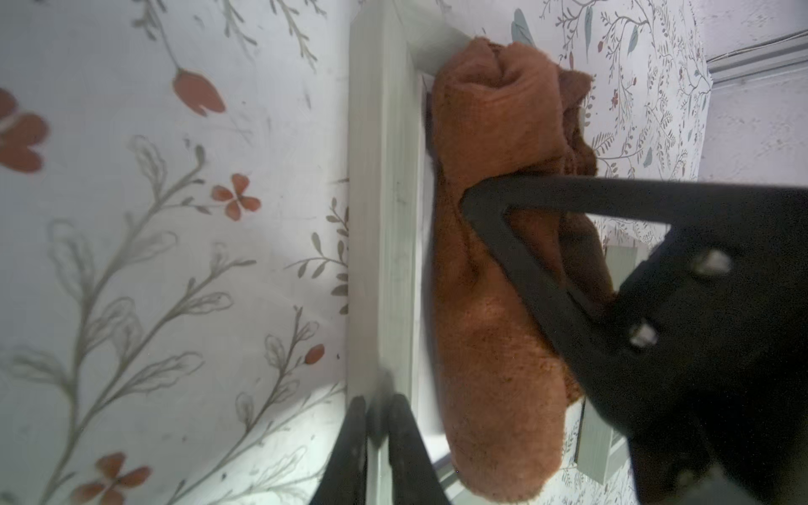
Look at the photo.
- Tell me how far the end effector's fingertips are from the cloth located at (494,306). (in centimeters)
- approx. 5.2 centimeters
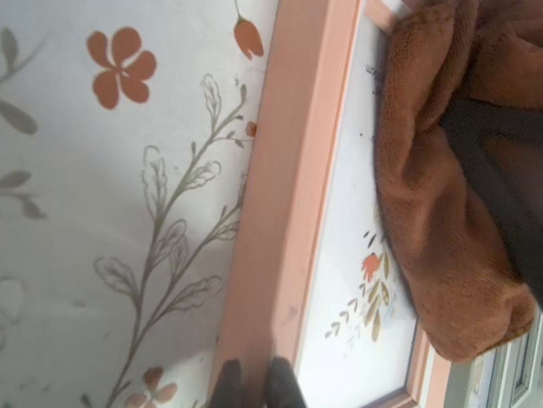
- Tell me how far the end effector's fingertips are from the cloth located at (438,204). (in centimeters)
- approx. 9.2 centimeters
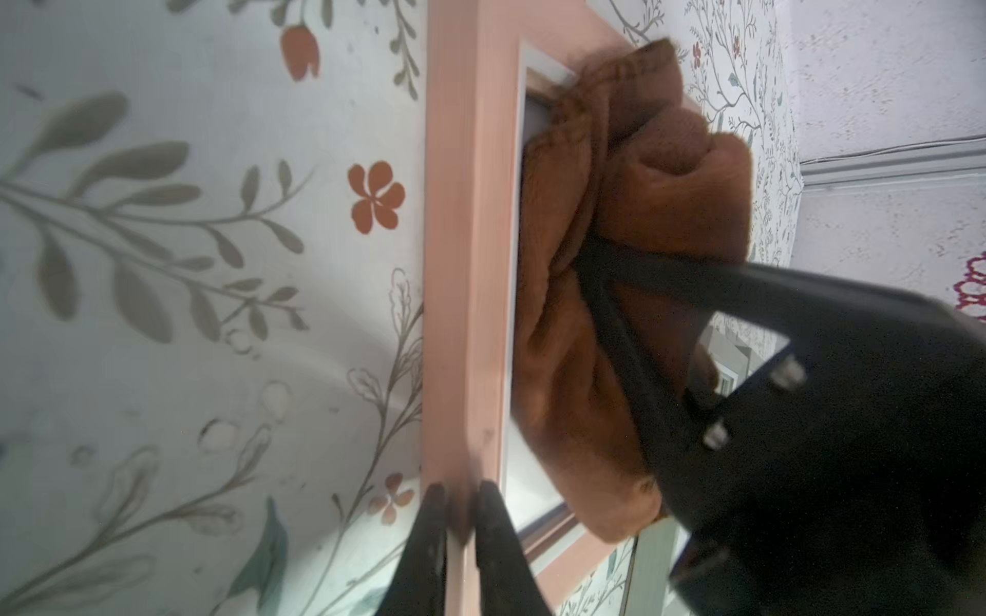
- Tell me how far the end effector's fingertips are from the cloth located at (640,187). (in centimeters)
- approx. 9.6 centimeters
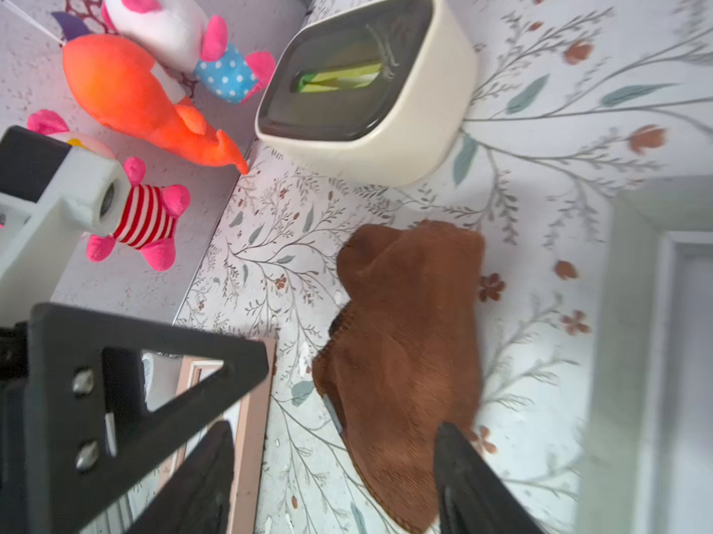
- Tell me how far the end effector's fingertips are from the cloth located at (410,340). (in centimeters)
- approx. 10.5 centimeters
